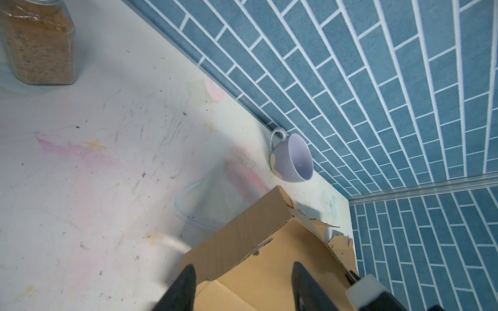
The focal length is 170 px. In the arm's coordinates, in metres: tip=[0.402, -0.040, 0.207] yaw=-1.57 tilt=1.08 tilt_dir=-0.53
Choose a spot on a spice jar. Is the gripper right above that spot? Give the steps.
Spice jar: pixel (37, 28)
Spot straight below the gripper: (135, 258)
Gap right in the image ≈ -0.136 m
Gap up in the image ≈ 0.179 m
Image right, in the arm's axes = (cos(yaw), sin(yaw)) = (cos(-1.57), sin(-1.57)) = (0.001, -1.000)
Image up, in the arm's axes = (-sin(yaw), cos(yaw)) = (1.000, 0.001)
Move = gap right * image right + gap up * image up = -0.136 * (0.001, -1.000) + 0.179 * (1.000, 0.001) = (0.179, 0.136) m
Target = tip + move = (0.402, -0.040) + (0.179, 0.136) = (0.581, 0.096) m
Length of the move = sqrt(0.179^2 + 0.136^2) = 0.225 m
Lined up (within 0.02 m)? 0.225 >= 0.02, so no
